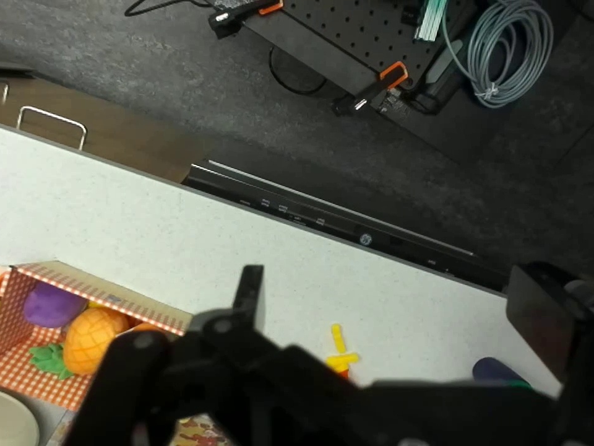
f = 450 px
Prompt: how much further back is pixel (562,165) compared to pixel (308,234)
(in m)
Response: 0.9 metres.

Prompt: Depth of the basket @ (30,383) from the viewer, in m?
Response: 0.7 metres.

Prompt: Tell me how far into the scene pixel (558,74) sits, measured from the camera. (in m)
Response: 1.5 metres.

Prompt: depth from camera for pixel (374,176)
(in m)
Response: 1.6 metres.

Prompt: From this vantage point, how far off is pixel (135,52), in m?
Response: 1.4 metres.

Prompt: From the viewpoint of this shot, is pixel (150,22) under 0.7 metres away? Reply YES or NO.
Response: NO.

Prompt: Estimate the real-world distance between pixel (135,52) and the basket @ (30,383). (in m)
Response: 1.1 metres.

